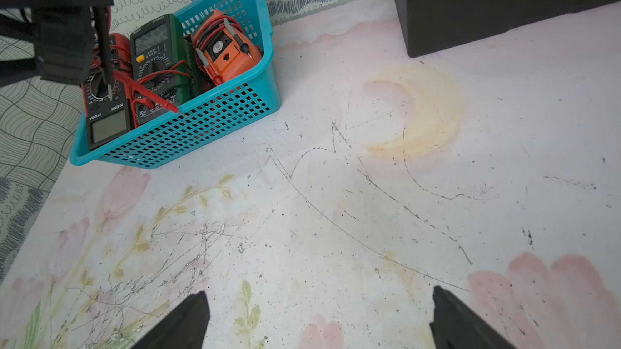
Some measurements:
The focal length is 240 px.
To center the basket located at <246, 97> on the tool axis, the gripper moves 10cm left and 2cm up.
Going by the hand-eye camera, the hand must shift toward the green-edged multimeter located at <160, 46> up.
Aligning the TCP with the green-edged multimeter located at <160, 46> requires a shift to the left.
